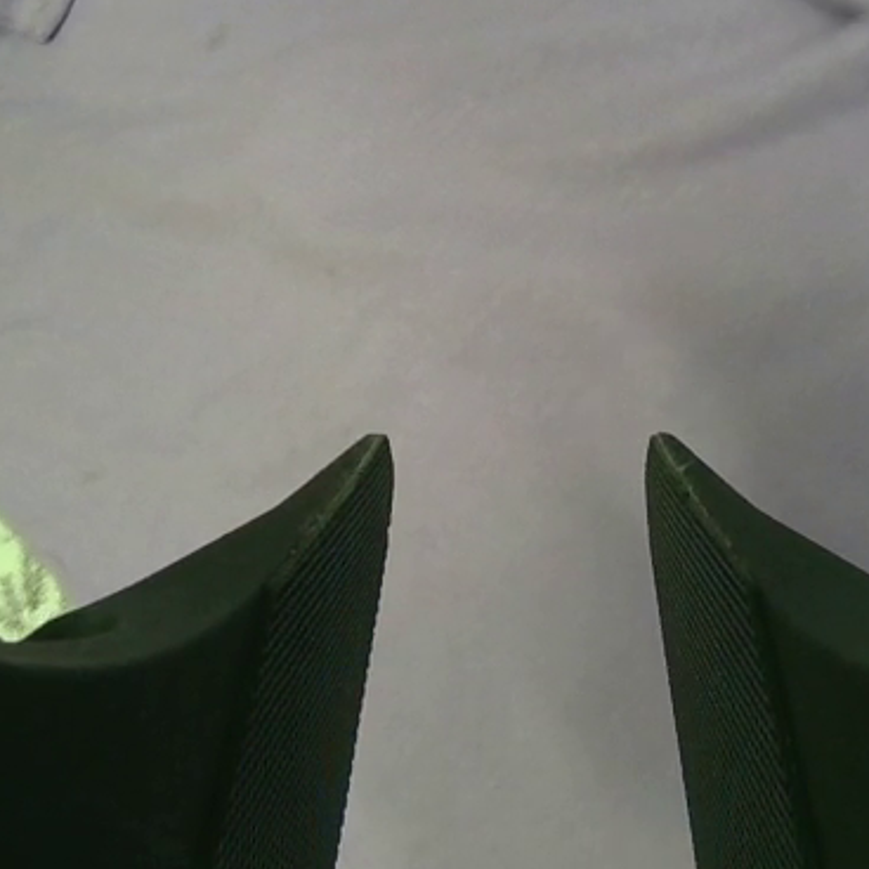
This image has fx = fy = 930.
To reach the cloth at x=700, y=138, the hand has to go right.
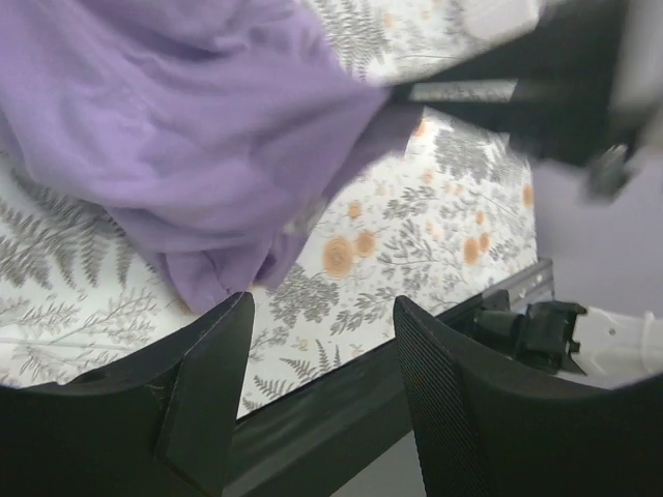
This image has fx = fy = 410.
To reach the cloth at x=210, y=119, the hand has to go left.
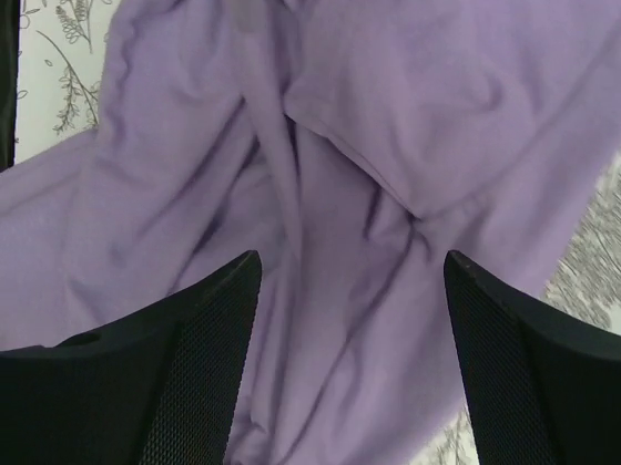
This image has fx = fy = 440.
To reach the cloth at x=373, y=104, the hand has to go right.
